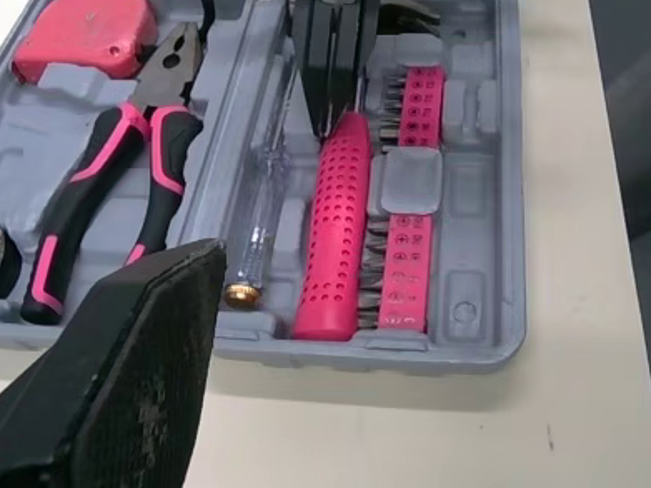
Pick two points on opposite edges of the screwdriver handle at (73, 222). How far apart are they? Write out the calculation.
True size ~ 9.8 cm
Edges: (26, 321), (131, 105)
Size in pixels = sqrt((131 - 26)**2 + (321 - 105)**2) = 240 px
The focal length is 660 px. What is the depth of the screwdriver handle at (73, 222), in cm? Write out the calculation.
Distance = focal length * true size / size in pixels = 660 * 9.8 / 240 = 27.0 cm
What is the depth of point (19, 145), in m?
0.286
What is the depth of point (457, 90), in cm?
28.4
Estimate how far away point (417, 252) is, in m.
0.242
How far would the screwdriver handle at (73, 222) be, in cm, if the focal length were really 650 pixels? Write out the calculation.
Distance = focal length * true size / size in pixels = 650 * 9.8 / 240 = 26.5 cm
